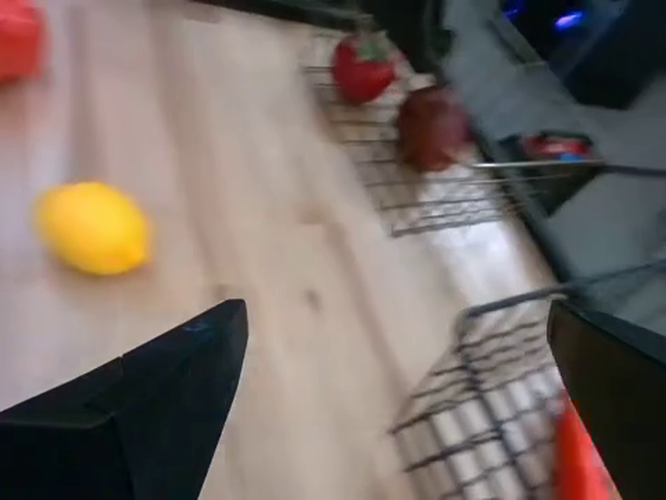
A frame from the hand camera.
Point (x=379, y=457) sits 29.8 cm from the camera.
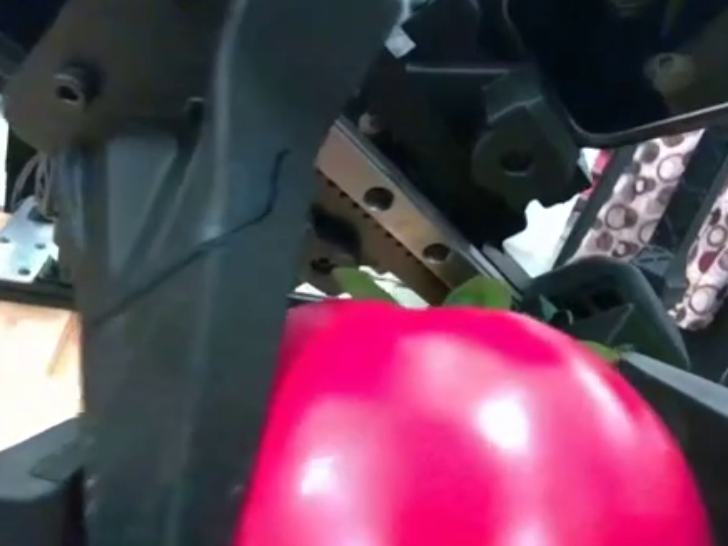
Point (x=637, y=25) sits 10.1 cm from the camera.
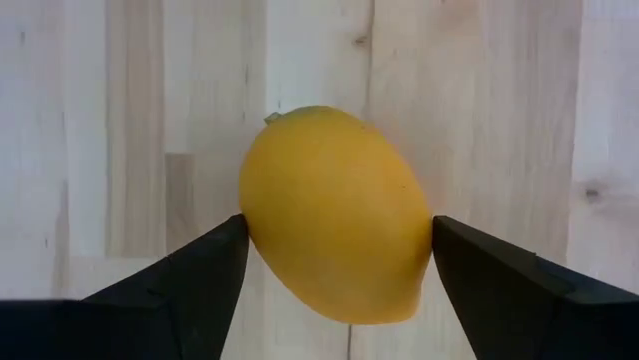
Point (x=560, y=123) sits 13.3 cm from the camera.
